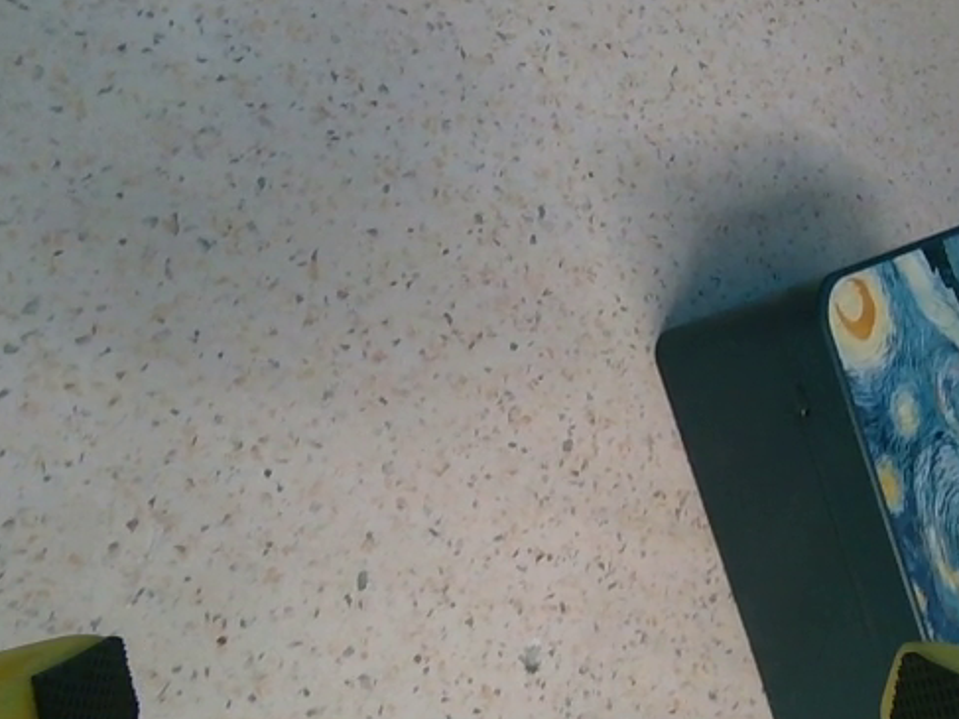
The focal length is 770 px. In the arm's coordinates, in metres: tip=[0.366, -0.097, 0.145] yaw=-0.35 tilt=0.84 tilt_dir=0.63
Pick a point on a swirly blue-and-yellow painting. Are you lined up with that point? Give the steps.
Swirly blue-and-yellow painting: pixel (932, 327)
Where the gripper would land if it went straight down: (241, 606)
Gap right in the image ≈ 0.202 m
Gap up in the image ≈ 0.089 m
Image right, in the arm's axes = (cos(yaw), sin(yaw)) = (cos(-0.35), sin(-0.35)) = (0.939, -0.343)
Image up, in the arm's axes = (-sin(yaw), cos(yaw)) = (0.343, 0.939)
Move = gap right × image right + gap up × image up = 0.202 × (0.939, -0.343) + 0.089 × (0.343, 0.939) = (0.220, 0.014) m
New position = tip + move = (0.366, -0.097) + (0.220, 0.014) = (0.586, -0.083) m
Length of the move = √(0.220² + 0.014²) = 0.220 m
Lined up (within 0.02 m)? 0.220 ≥ 0.02, so no
